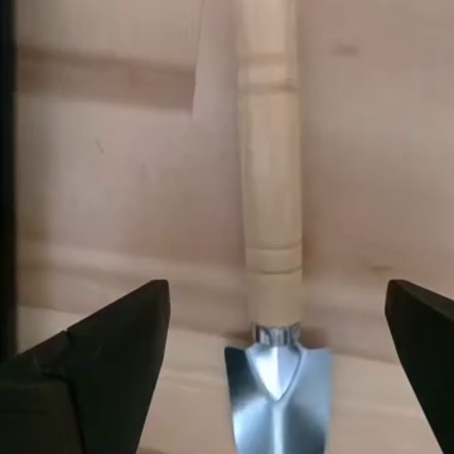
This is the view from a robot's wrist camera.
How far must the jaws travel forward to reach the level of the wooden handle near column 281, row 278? The along-axis distance from the fingertips to the wooden handle near column 281, row 278 works out to 1.0 cm.
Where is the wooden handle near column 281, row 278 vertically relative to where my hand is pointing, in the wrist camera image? The gripper-frame vertical offset from the gripper line to the wooden handle near column 281, row 278 comes out to 0.2 cm up.
